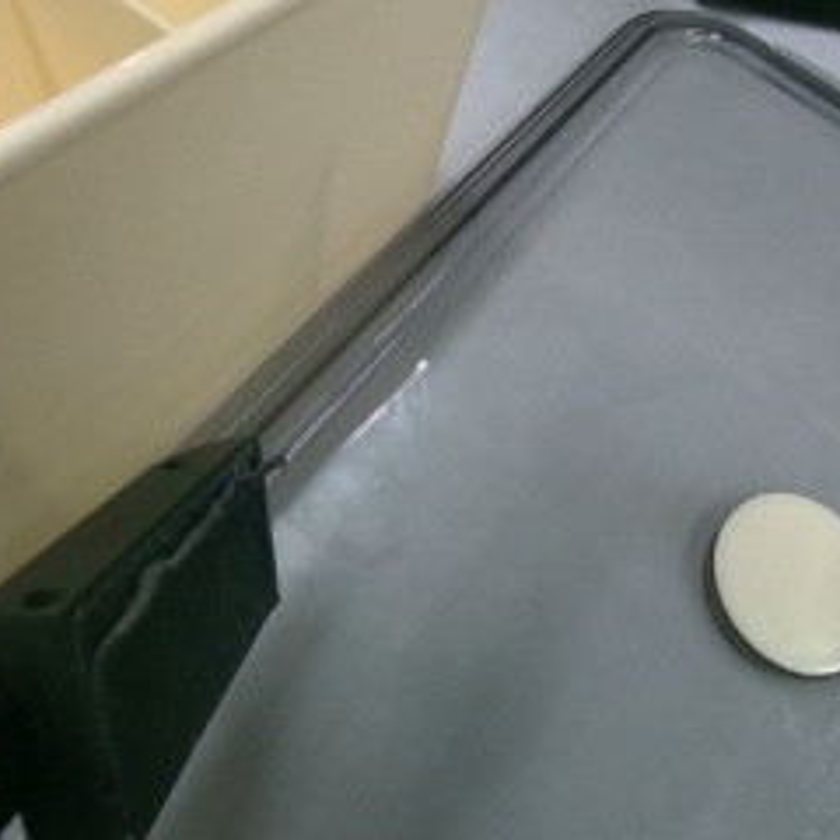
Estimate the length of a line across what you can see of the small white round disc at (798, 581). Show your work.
Physical size ≈ 3.4 cm
Edges: (798, 495), (798, 670)
Size in the image = 670 − 495 = 175 px
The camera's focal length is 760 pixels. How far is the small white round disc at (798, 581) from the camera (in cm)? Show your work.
Depth = focal length × physical size ÷ size in the image = 760 × 3.4 ÷ 175 = 14.8 cm
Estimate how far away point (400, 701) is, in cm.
12.1
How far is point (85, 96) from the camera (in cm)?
6.4
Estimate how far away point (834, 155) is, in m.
0.214
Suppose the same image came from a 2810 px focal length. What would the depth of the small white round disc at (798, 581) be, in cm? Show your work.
Depth = focal length × physical size ÷ size in the image = 2810 × 3.4 ÷ 175 = 54.6 cm
